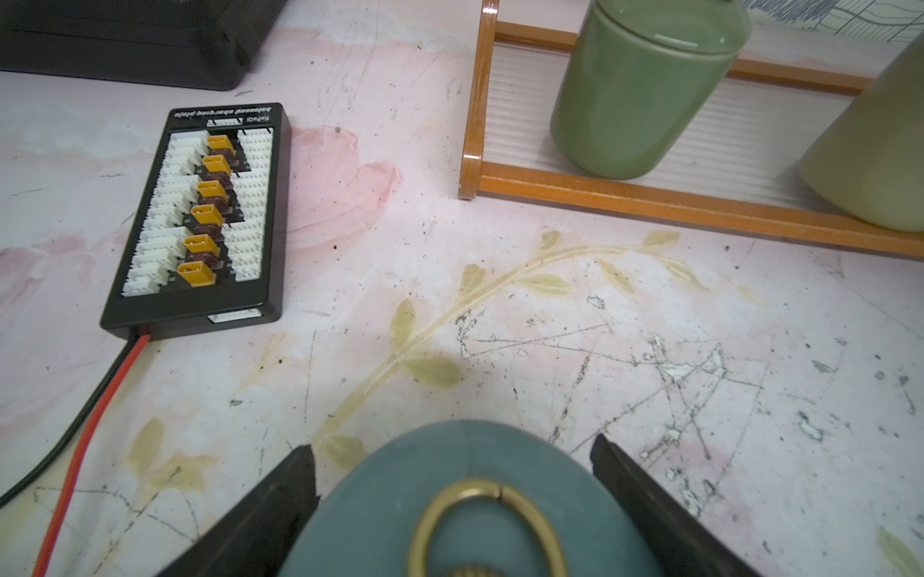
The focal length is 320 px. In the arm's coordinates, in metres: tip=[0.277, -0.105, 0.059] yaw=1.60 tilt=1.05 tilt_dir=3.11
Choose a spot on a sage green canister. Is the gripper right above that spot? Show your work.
Sage green canister: at (656, 51)
Where the gripper would land: (445, 477)
Error right in the picture ~ 0.084 m
Error up in the picture ~ 0.146 m
Picture right, in the arm's axes = (cos(yaw), sin(yaw)) = (cos(1.60), sin(1.60)) = (-0.029, 1.000)
Picture up, in the arm's axes = (-sin(yaw), cos(yaw)) = (-1.000, -0.029)
Move = error right * picture right + error up * picture up = 0.084 * (-0.029, 1.000) + 0.146 * (-1.000, -0.029) = (-0.148, 0.080) m
Goal = tip + move = (0.277, -0.105) + (-0.148, 0.080) = (0.129, -0.025) m
Distance to move = sqrt((-0.148)**2 + 0.080**2) = 0.168 m
Lined up (within 0.02 m)? 0.168 >= 0.02, so no
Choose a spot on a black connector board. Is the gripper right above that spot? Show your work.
Black connector board: at (200, 271)
Where the gripper would land: (445, 477)
Error right in the picture ~ -0.115 m
Error up in the picture ~ 0.075 m
Picture right, in the arm's axes = (cos(yaw), sin(yaw)) = (cos(1.60), sin(1.60)) = (-0.029, 1.000)
Picture up, in the arm's axes = (-sin(yaw), cos(yaw)) = (-1.000, -0.029)
Move = error right * picture right + error up * picture up = -0.115 * (-0.029, 1.000) + 0.075 * (-1.000, -0.029) = (-0.072, -0.117) m
Goal = tip + move = (0.277, -0.105) + (-0.072, -0.117) = (0.205, -0.222) m
Distance to move = sqrt((-0.072)**2 + (-0.117)**2) = 0.137 m
Lined up (within 0.02 m)? 0.137 >= 0.02, so no
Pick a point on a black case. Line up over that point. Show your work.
Black case: at (174, 43)
Where the gripper would land: (445, 477)
Error right in the picture ~ -0.183 m
Error up in the picture ~ 0.229 m
Picture right, in the arm's axes = (cos(yaw), sin(yaw)) = (cos(1.60), sin(1.60)) = (-0.029, 1.000)
Picture up, in the arm's axes = (-sin(yaw), cos(yaw)) = (-1.000, -0.029)
Move = error right * picture right + error up * picture up = -0.183 * (-0.029, 1.000) + 0.229 * (-1.000, -0.029) = (-0.224, -0.190) m
Goal = tip + move = (0.277, -0.105) + (-0.224, -0.190) = (0.053, -0.295) m
Distance to move = sqrt((-0.224)**2 + (-0.190)**2) = 0.294 m
Lined up already (within 0.02 m)? 0.294 >= 0.02, so no
